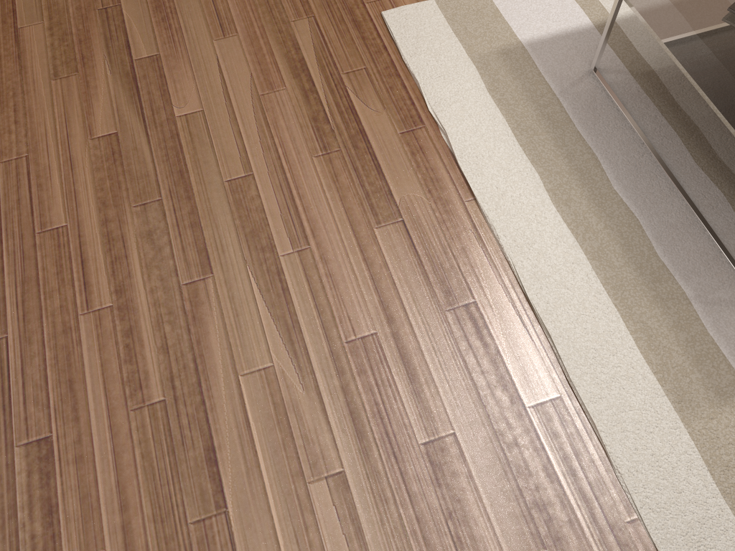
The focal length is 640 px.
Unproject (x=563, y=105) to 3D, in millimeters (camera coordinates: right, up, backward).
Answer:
(573, 497, -1857)

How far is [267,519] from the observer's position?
133cm

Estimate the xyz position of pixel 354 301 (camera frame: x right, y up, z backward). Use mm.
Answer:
(-31, -65, -1575)

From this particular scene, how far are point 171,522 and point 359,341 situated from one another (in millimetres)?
567

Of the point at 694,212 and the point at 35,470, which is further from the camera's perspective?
the point at 694,212

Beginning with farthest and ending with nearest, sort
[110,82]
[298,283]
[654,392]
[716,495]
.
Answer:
[110,82], [298,283], [654,392], [716,495]

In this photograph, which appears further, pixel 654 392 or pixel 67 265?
pixel 67 265

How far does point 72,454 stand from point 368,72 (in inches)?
52.5

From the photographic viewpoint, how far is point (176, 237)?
1684 mm

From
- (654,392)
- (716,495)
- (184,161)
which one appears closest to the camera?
(716,495)

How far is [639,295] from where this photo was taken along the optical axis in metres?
1.55

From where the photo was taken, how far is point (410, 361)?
1.49 metres

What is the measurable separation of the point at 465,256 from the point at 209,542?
0.89m

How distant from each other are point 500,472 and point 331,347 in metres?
0.47

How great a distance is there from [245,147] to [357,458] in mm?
944

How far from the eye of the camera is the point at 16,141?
6.12 ft

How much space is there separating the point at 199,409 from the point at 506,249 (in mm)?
845

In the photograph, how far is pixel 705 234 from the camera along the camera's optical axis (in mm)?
1629

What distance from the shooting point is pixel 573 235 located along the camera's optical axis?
5.39 ft

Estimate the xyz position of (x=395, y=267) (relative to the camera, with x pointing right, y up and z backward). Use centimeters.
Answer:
(7, 2, -162)

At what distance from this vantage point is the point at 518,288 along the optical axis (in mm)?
1581

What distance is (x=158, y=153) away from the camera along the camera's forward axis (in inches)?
71.9

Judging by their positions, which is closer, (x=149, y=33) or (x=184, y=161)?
(x=184, y=161)
